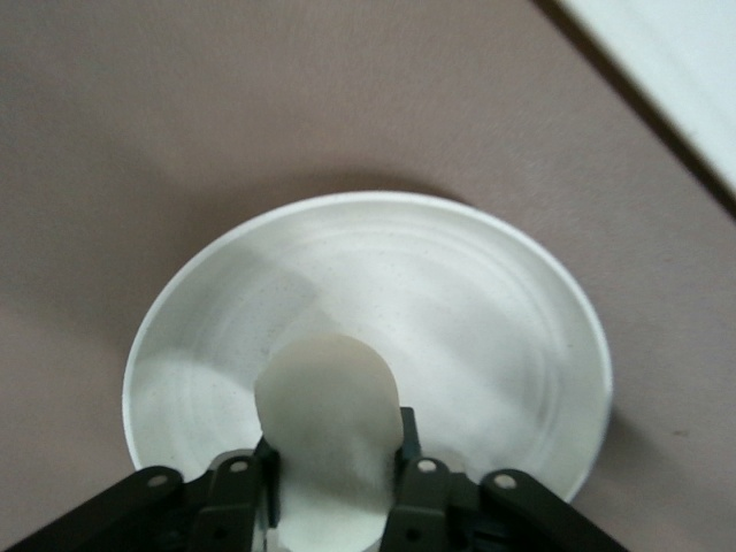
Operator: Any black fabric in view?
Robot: No.
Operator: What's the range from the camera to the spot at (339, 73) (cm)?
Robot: 15.4cm.
